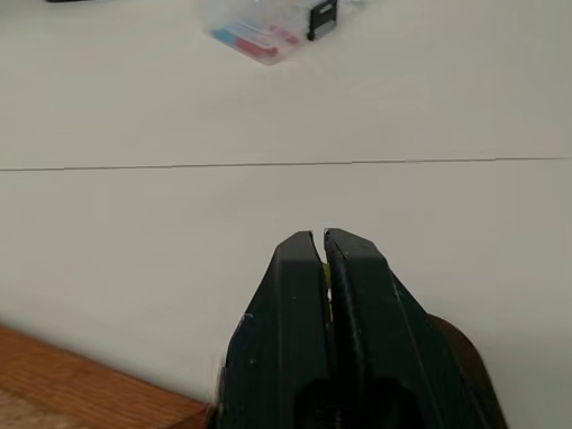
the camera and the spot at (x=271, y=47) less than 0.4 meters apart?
Yes.
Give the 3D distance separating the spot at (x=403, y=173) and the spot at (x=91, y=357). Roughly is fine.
Just about 0.16 meters.
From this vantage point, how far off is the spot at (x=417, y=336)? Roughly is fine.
The spot at (x=417, y=336) sits about 0.07 meters away.
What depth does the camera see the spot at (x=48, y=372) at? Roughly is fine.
Looks like 0.15 meters.
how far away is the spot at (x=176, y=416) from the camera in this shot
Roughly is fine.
Its depth is about 0.14 meters.
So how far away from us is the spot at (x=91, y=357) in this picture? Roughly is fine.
About 0.16 meters.
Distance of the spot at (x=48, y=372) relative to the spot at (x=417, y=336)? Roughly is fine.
About 0.14 meters.
